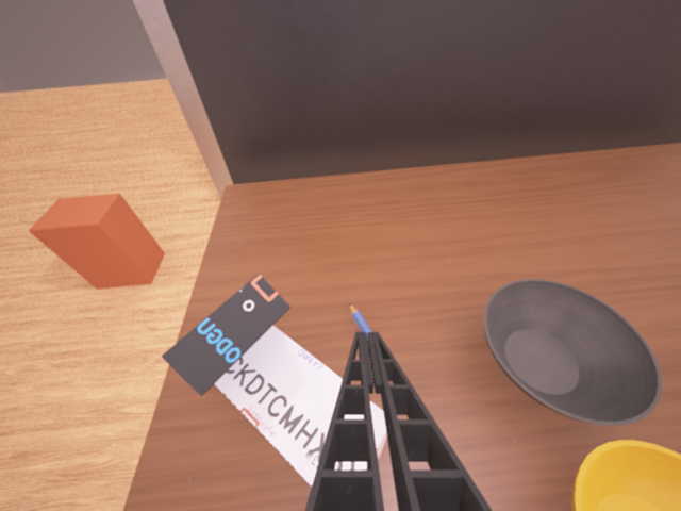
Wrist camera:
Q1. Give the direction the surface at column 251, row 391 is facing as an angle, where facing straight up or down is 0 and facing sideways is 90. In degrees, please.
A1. 0

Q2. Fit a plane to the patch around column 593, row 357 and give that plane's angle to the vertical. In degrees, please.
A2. 42

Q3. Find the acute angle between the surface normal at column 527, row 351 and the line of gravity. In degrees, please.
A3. 0

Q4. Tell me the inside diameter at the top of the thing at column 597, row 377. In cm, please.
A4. 11.1

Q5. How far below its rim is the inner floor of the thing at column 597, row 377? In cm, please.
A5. 3.9

